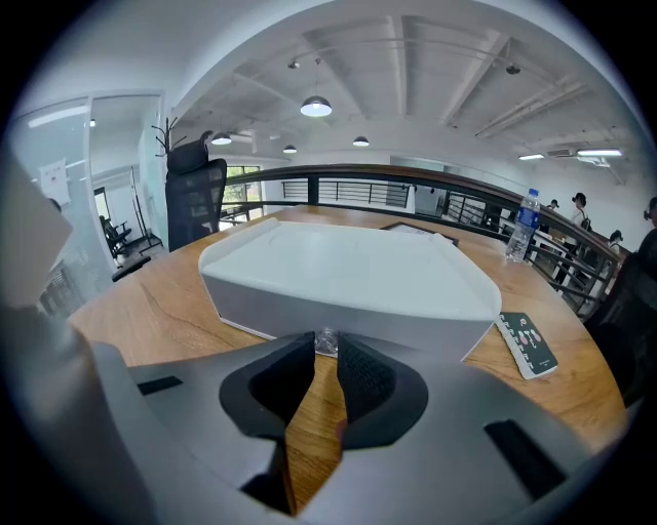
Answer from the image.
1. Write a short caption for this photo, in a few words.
Gripper facing a white container indoors
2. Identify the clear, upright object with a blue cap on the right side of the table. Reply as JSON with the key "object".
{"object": "water bottle"}
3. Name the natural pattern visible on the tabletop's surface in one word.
woodgrain
4. What's the z-distance of the box @ (x=348, y=269) from the camera, in cm?
approx. 12.4 centimeters
